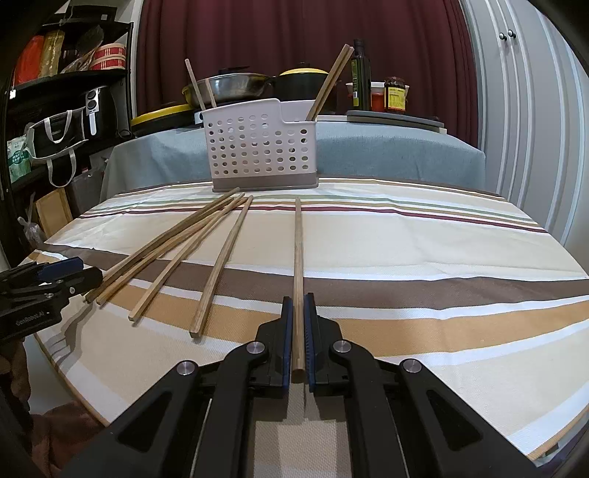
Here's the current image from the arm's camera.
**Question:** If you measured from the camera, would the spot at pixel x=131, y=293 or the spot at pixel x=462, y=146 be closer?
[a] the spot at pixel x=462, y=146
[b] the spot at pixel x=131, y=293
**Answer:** b

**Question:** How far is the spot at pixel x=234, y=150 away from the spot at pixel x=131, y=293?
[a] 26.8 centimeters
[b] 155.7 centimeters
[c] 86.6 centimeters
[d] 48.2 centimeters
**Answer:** a

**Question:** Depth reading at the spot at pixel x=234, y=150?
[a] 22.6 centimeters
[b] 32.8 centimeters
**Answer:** b

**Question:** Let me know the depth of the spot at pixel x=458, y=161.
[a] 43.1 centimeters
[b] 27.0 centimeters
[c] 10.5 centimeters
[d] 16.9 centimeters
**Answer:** a

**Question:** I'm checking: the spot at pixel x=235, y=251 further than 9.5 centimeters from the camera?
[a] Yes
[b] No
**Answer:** a

